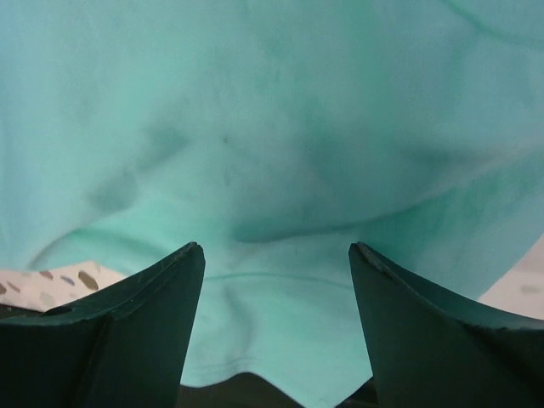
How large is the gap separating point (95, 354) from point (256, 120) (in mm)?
100

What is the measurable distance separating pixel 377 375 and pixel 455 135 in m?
0.086

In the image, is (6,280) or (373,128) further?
(6,280)

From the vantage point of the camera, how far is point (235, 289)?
0.195m

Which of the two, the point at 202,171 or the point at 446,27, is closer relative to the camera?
the point at 446,27

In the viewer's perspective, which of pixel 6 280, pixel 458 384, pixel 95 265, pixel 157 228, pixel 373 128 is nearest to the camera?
pixel 458 384

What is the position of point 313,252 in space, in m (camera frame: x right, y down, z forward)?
(0.017, 0.022, 0.168)

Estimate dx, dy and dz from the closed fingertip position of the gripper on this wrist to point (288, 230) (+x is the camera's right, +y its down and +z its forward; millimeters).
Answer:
(6, -7, 13)

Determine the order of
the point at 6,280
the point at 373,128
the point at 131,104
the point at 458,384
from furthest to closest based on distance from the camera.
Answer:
the point at 6,280, the point at 131,104, the point at 373,128, the point at 458,384

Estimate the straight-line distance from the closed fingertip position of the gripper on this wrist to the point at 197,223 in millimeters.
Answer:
49

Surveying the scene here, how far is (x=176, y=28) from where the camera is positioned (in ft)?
0.407

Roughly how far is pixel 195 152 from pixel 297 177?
4.7 centimetres

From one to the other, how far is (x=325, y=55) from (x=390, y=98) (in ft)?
0.089

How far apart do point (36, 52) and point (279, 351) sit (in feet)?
0.693

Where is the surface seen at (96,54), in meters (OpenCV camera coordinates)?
(-0.076, -0.064, 0.138)

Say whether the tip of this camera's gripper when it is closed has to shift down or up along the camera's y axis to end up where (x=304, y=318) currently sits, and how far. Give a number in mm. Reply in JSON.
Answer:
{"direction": "down", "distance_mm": 47}

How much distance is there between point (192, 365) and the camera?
0.260 m

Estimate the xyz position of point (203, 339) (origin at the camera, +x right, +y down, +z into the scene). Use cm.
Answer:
(-5.3, 9.2, 23.4)

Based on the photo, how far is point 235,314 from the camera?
20.9 cm

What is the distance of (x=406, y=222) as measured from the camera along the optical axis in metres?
0.145

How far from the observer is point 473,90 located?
11.0 cm

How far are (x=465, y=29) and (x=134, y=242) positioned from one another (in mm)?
191

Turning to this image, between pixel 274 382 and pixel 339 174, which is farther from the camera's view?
pixel 274 382

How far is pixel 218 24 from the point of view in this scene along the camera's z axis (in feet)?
0.392

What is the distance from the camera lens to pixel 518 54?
10.2cm

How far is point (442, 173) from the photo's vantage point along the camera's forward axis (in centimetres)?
12.6

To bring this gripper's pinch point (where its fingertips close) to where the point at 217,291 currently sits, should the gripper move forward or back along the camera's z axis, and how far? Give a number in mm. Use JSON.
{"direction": "forward", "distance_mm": 50}
